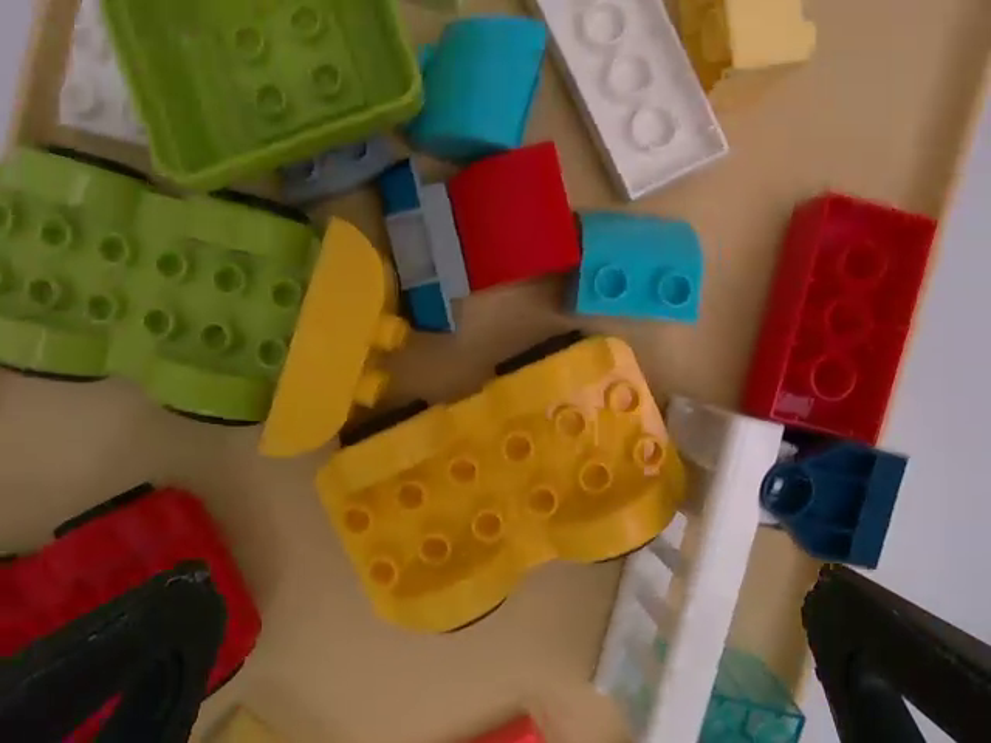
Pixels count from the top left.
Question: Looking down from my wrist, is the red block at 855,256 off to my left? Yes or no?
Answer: No.

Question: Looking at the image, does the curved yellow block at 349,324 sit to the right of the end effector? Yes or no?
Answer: No.

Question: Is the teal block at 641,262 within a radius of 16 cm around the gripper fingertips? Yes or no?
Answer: Yes.

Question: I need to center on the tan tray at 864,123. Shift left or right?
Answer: Right.

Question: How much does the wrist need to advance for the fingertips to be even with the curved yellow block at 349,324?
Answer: 0.075 m.

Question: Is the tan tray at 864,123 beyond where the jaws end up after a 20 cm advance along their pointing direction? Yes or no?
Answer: No.

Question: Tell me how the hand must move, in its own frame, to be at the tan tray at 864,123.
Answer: Right 0.109 m, up 0.062 m, forward 0.130 m.

